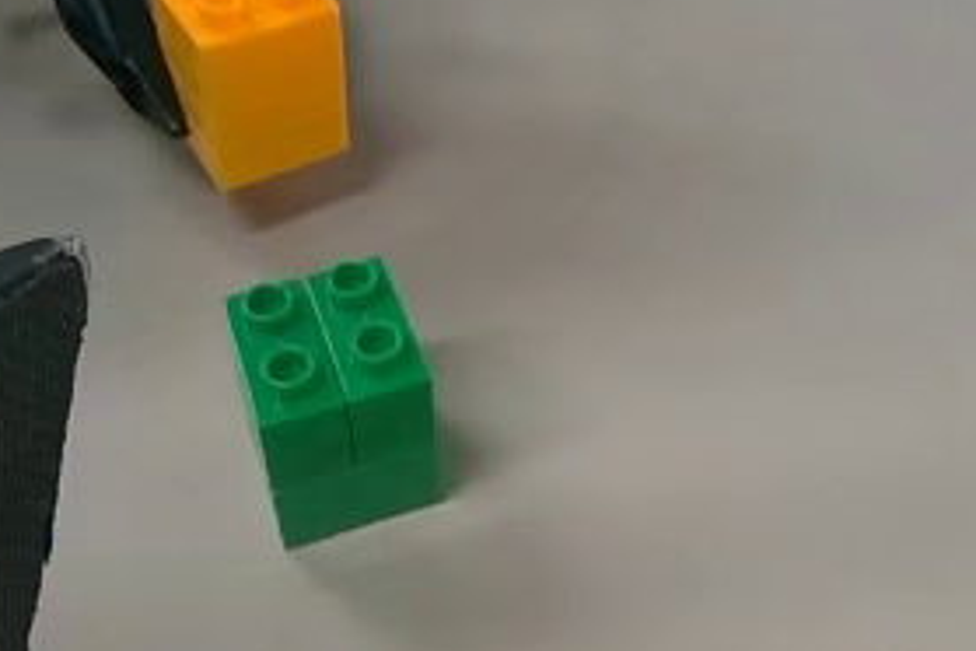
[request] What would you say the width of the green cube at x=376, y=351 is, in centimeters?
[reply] 1.5 centimeters
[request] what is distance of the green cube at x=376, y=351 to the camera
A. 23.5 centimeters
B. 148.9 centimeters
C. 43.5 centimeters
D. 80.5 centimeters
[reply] A. 23.5 centimeters
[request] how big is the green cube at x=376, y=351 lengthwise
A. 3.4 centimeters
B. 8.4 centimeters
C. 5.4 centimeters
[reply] A. 3.4 centimeters
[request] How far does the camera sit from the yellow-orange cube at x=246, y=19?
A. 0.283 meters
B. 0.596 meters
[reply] A. 0.283 meters
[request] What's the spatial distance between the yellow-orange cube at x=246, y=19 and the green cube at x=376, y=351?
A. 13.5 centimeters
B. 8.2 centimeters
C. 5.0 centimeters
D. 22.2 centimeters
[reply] B. 8.2 centimeters
